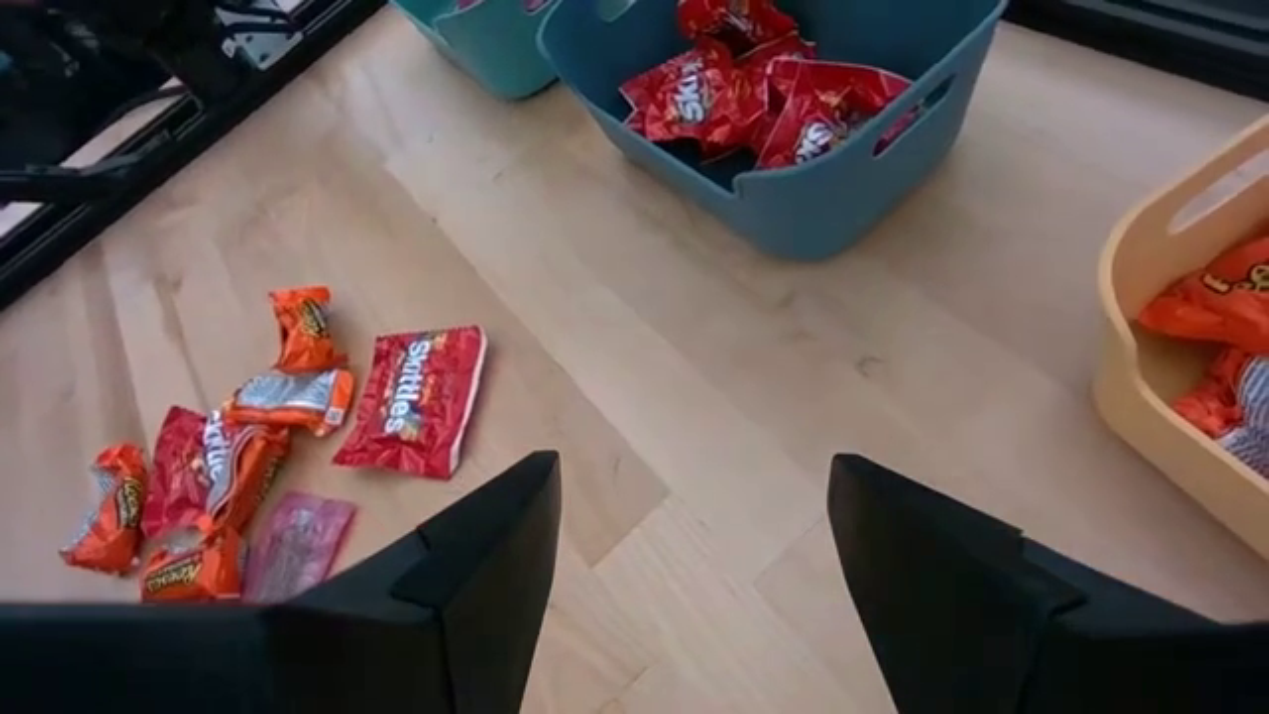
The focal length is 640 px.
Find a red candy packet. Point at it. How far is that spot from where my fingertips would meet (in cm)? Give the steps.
Where the fingertips would meet: pixel (700, 470), depth ≈ 10.9 cm
Red candy packet: pixel (417, 403), depth ≈ 33.7 cm
Forward = object depth - fingertip depth = 33.7 - 10.9 = 22.8 cm
Right of the fingertips ≈ -12.6 cm
Down from the fingertips ≈ 0.4 cm
Distance = √(forward² + right² + down²) = √(22.8² + (-12.6)² + 0.4²) = 26.1 cm
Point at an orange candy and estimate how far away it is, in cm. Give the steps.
Location: (104, 548)
Edge pixels: (92, 569), (138, 448)
Size in pixels = √((138 - 92)² + (569 - 448)²) = 129 px
Real size ≈ 7.0 cm
Depth = focal length · real size / size in pixels = 640 · 7.0 / 129 = 34.7 cm
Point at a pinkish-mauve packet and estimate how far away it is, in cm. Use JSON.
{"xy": [292, 554], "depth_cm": 32.6}
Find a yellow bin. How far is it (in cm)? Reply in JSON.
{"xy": [1139, 413], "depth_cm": 19.7}
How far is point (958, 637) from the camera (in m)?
0.071
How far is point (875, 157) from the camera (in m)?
0.255
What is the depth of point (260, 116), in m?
0.581
